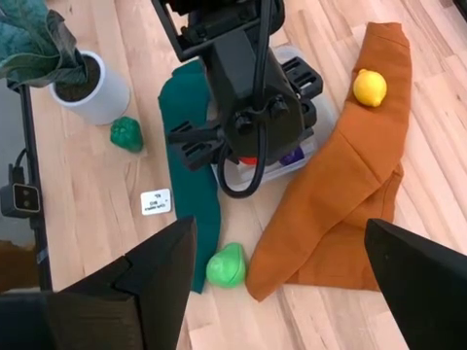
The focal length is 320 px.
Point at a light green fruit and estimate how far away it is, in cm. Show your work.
Pixel: (226, 270)
Endpoints: (226, 245), (226, 287)
Span in pixels = 287 − 245 = 42 px
Actual span ≈ 5.4 cm
Distance = focal length × actual span ÷ span in pixels = 320 × 5.4 ÷ 42 = 41.1 cm
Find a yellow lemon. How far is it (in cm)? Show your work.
Pixel: (371, 84)
Endpoints: (364, 104), (375, 72)
Span in pixels = √((375 − 364)² + (104 − 72)²) = 34 px
Actual span ≈ 4.7 cm
Distance = focal length × actual span ÷ span in pixels = 320 × 4.7 ÷ 34 = 44.2 cm
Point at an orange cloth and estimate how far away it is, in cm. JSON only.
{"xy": [341, 192], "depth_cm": 38.9}
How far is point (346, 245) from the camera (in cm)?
41.2
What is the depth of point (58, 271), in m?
0.486
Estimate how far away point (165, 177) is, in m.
0.493
